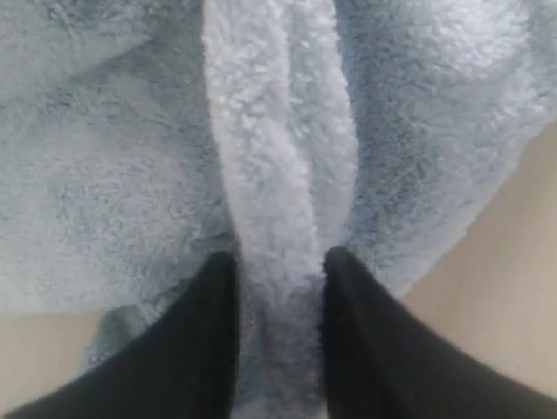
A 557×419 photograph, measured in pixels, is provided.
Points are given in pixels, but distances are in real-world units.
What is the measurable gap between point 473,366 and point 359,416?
17 mm

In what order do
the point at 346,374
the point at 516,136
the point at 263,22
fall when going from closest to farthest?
the point at 346,374
the point at 263,22
the point at 516,136

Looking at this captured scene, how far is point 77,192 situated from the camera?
5.64 inches

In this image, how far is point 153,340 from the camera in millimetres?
79

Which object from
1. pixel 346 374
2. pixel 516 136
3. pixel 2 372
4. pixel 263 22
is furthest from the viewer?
pixel 2 372

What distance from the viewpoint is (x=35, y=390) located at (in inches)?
8.24

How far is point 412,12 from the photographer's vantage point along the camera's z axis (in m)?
0.123

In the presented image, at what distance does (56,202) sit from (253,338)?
0.068 metres

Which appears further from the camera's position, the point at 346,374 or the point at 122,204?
the point at 122,204

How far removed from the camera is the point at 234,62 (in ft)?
0.348

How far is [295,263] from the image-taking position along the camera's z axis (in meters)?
0.111

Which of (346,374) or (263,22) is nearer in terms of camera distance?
(346,374)

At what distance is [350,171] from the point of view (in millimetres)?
124

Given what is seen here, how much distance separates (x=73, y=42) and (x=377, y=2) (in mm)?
77

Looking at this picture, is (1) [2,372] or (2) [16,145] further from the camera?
(1) [2,372]

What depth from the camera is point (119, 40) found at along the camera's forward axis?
13.1cm

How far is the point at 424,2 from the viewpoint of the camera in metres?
0.122

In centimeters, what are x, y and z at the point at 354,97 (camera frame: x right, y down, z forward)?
(2.0, -2.9, 13.3)

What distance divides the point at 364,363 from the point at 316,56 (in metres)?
0.068

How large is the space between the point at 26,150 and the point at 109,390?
10.1 centimetres

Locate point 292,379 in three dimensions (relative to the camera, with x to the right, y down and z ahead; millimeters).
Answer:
(3, 38, 121)

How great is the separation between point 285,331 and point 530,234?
3.30 inches

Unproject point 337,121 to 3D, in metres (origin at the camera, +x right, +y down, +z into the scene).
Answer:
(0.014, -0.020, 0.119)
